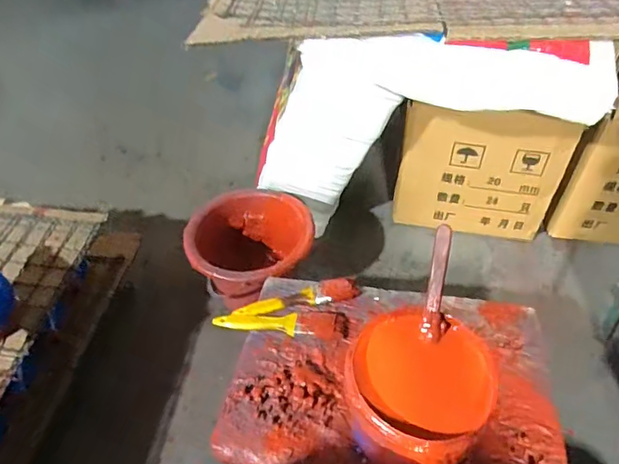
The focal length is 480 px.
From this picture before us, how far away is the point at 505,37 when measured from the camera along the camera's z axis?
65.7 cm

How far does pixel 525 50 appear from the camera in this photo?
0.638 meters

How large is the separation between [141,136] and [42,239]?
4.883ft

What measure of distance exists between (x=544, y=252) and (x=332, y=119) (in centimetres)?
52.3

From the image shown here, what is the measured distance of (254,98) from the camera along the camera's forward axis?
4.959 ft

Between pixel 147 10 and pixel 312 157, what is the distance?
5.132ft

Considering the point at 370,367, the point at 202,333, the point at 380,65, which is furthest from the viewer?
the point at 202,333

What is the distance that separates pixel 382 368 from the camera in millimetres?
475

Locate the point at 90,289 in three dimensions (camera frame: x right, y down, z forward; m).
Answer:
(-0.340, 0.089, 0.745)

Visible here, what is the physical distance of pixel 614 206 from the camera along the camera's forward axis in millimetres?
907

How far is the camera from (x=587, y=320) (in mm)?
826

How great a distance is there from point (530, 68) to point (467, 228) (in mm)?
412

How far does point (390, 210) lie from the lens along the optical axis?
1054 mm

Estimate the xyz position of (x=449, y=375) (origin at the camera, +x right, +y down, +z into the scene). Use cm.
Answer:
(13.6, 14.0, 46.9)

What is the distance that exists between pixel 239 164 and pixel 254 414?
0.757 meters

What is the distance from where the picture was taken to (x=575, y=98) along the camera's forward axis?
2.103ft

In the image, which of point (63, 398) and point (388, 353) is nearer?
point (388, 353)

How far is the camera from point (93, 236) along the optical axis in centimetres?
74.9

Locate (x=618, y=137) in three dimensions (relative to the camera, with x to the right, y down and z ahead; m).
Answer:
(0.526, -0.161, 0.818)

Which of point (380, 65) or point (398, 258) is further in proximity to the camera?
point (398, 258)

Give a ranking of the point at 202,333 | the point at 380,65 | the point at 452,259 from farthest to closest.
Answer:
the point at 452,259, the point at 202,333, the point at 380,65

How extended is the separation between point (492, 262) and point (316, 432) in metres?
0.569
